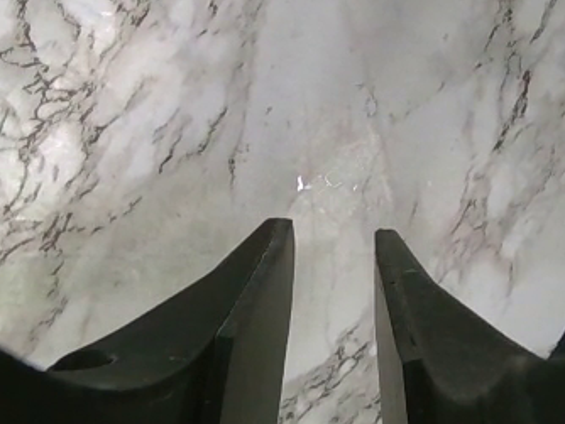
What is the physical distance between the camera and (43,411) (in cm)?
4.5

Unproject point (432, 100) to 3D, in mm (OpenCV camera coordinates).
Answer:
(52, -38, 222)

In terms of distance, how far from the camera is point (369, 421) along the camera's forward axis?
0.251 meters

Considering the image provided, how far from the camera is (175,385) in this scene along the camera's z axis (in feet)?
0.217

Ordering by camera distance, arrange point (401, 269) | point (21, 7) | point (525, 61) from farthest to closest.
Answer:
point (525, 61), point (21, 7), point (401, 269)

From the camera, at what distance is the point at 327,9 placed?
210 millimetres

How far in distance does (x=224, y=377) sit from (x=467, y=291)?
17.6 centimetres

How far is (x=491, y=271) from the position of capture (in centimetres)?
24.2

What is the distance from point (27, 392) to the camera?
4.3 centimetres

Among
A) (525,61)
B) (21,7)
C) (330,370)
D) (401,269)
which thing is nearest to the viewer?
(401,269)

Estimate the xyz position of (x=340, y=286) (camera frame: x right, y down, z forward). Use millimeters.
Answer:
(21, 26, 236)

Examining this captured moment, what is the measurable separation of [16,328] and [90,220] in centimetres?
4.3

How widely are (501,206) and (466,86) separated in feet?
0.153

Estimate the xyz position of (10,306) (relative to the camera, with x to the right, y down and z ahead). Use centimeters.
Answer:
(-8.5, 3.0, 22.3)

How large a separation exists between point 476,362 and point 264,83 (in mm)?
154

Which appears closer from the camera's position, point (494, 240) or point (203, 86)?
point (203, 86)

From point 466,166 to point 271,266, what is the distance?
0.425ft

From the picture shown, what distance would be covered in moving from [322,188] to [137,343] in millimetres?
146

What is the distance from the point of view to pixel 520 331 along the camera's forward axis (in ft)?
0.820

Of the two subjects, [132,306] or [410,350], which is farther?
[132,306]

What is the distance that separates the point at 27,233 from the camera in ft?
0.714

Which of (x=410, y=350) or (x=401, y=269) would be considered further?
(x=401, y=269)

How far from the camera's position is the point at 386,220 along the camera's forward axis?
23.1 centimetres
